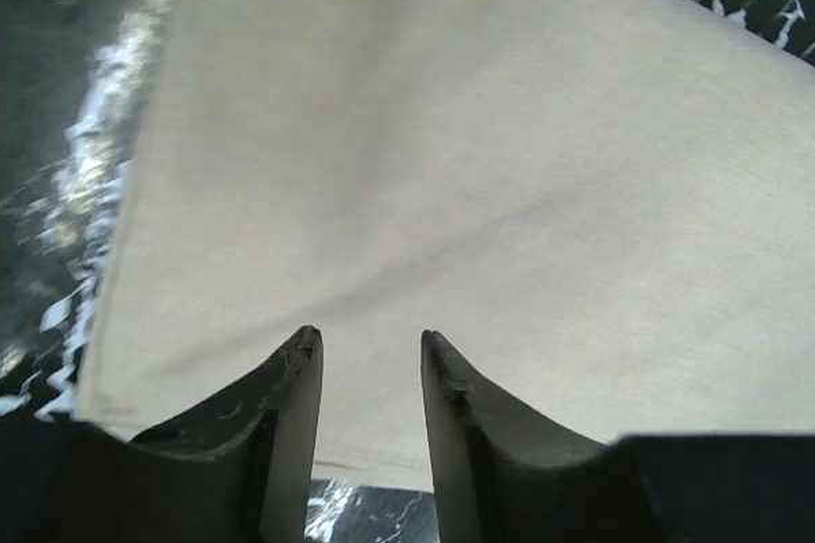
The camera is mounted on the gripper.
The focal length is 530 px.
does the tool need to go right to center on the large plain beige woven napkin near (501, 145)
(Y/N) Y
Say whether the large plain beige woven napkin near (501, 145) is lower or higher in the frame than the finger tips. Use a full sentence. The large plain beige woven napkin near (501, 145) is higher in the frame.
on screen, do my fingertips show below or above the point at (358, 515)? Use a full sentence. The fingertips appear above the point at (358, 515) in the picture.
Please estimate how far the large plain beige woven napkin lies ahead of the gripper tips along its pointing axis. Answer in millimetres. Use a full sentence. Projected onto the approach axis, the distance from the fingertips to the large plain beige woven napkin comes to 86mm.
